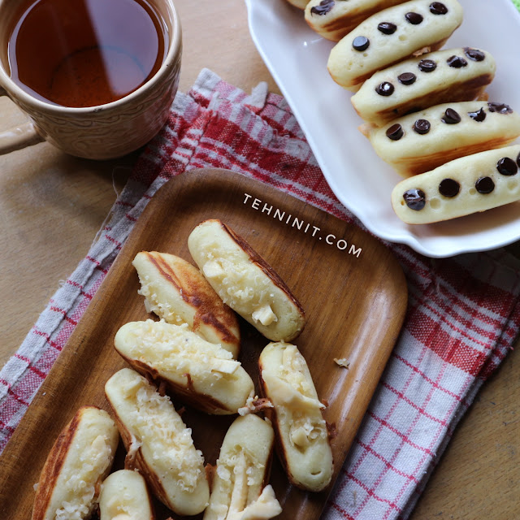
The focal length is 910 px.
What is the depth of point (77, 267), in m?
0.546
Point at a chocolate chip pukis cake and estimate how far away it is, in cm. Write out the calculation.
Location: (425, 83)
Edges: (353, 106), (493, 62)
Size in the image = √((493 − 353)² + (106 − 62)²) = 147 px
Real size ≈ 8.2 cm
Depth = focal length × real size / size in the image = 910 × 8.2 / 147 = 50.8 cm
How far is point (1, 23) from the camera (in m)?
0.505
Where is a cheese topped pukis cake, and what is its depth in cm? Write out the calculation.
Location: (296, 417)
Edges: (275, 344), (317, 490)
Size in the image = √((317 − 275)² + (490 − 344)²) = 152 px
Real size ≈ 8.2 cm
Depth = focal length × real size / size in the image = 910 × 8.2 / 152 = 49.1 cm
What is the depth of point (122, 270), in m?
0.533
